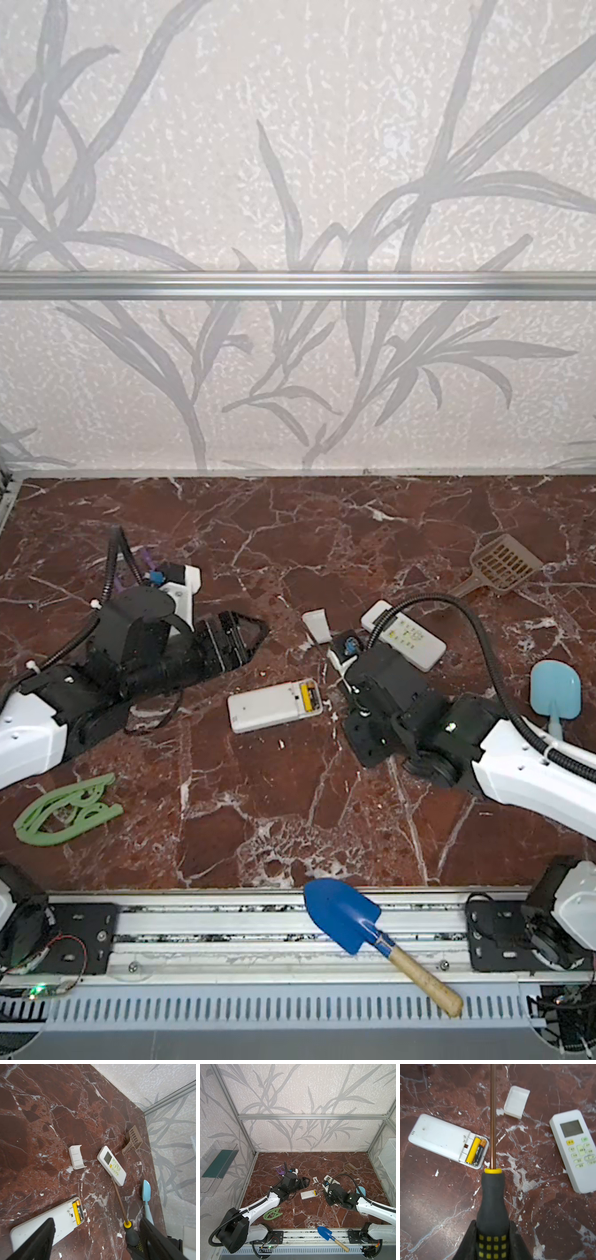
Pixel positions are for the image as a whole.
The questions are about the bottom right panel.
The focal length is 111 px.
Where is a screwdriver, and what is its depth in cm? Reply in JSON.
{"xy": [492, 1192], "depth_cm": 8.0}
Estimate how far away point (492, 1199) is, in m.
0.078
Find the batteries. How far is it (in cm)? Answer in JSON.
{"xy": [475, 1150], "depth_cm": 18.8}
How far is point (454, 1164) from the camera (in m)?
0.195
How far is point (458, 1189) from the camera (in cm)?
18.7
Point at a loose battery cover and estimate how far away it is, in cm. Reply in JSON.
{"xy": [516, 1101], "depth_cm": 21.6}
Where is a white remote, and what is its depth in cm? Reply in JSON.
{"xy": [439, 1136], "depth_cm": 18.6}
